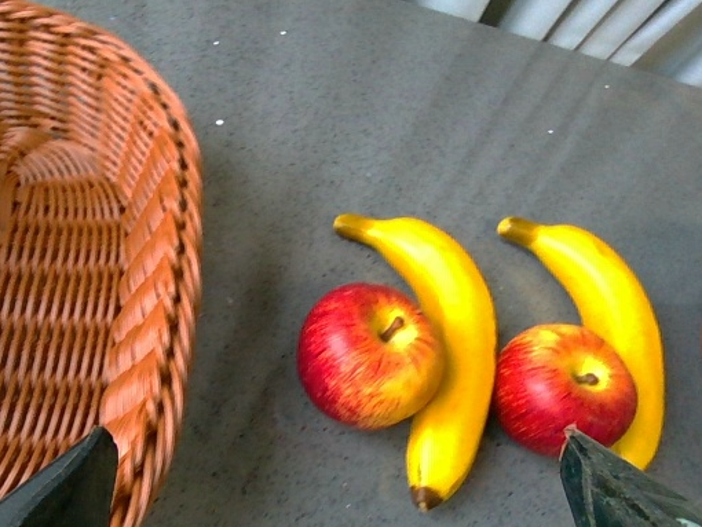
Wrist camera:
**Question:** Euclidean distance, fingertips → the banana basket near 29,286? No need to be exact.
**Answer:** 23 cm

**Question:** What is the current distance between the fingertips and the red apple near 372,355? No need to be exact.
**Answer:** 15 cm

